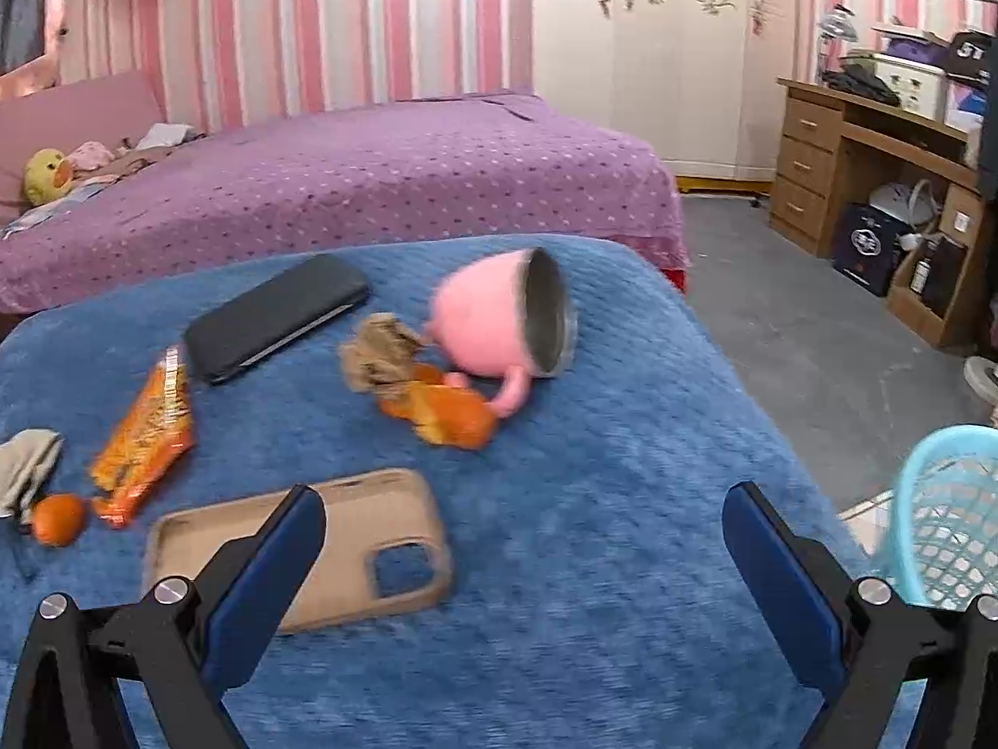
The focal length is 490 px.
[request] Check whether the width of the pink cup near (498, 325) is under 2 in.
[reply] nope
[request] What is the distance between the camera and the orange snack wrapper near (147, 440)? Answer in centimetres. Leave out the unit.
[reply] 22.7
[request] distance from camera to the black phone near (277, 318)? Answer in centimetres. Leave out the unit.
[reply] 34.2
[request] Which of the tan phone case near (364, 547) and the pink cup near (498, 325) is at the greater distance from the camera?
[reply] pink cup
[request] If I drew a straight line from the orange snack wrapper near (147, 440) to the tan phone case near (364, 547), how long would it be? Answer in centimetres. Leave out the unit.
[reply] 15.9
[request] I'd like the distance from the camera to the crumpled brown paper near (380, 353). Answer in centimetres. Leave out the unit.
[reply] 25.8
